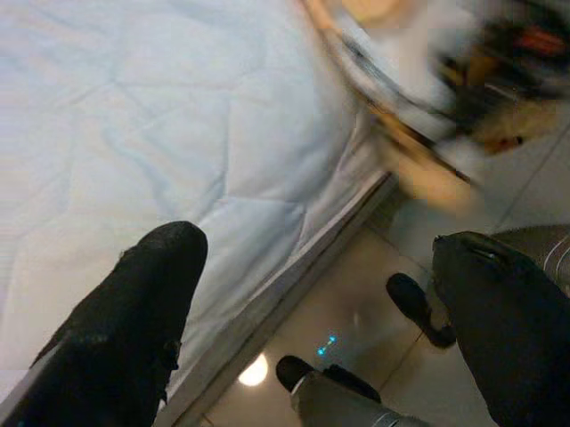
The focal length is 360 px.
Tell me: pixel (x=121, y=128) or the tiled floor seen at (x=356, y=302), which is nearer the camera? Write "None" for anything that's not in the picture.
pixel (x=121, y=128)
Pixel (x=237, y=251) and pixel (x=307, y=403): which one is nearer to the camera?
pixel (x=237, y=251)
